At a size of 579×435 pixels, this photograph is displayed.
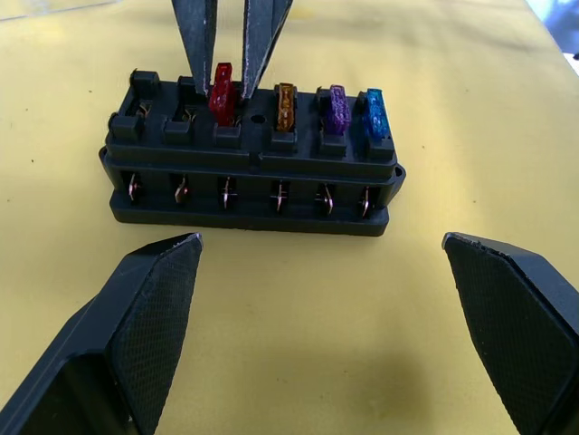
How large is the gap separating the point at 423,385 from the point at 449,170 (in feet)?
0.30

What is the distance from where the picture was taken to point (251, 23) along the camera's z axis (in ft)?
0.34

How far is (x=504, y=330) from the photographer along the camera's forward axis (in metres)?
0.07

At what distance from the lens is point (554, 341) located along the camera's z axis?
5.9 centimetres

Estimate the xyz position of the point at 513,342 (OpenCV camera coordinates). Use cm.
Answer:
(4.5, 2.5, 7.0)

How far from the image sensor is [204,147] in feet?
0.37

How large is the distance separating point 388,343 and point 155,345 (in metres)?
0.07

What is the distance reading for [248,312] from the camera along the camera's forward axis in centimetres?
10.7

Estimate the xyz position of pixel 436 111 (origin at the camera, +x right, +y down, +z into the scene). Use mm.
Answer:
(74, -52, 175)

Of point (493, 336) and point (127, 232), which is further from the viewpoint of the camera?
point (127, 232)

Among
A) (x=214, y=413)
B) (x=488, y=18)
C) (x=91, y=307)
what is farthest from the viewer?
(x=488, y=18)

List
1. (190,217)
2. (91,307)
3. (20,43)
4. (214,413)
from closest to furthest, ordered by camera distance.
1. (91,307)
2. (214,413)
3. (190,217)
4. (20,43)

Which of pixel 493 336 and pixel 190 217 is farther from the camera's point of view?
pixel 190 217

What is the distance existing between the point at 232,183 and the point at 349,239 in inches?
1.83

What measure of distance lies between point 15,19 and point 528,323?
267 millimetres

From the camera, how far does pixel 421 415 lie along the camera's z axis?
0.09 m

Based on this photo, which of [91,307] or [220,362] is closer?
[91,307]

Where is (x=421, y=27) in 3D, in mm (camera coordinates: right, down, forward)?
(87, -123, 227)

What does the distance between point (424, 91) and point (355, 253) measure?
0.11m

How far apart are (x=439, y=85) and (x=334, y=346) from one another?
0.15m

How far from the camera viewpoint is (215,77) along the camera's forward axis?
120mm

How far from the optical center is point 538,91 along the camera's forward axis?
0.20 m

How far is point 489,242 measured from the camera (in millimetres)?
83
